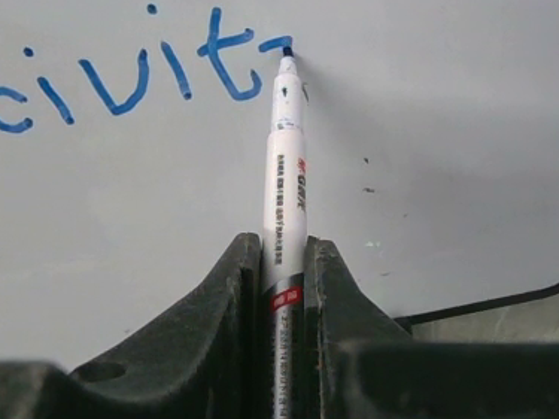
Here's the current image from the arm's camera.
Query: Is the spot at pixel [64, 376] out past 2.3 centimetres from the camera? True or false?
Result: true
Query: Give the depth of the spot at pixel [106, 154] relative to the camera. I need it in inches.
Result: 8.0 inches
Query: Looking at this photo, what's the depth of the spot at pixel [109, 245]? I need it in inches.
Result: 9.0 inches
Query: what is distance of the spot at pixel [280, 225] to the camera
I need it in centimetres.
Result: 14.4 centimetres
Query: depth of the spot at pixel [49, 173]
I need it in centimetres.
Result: 20.6 centimetres
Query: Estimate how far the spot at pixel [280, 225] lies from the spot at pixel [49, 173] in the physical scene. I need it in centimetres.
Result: 9.6 centimetres
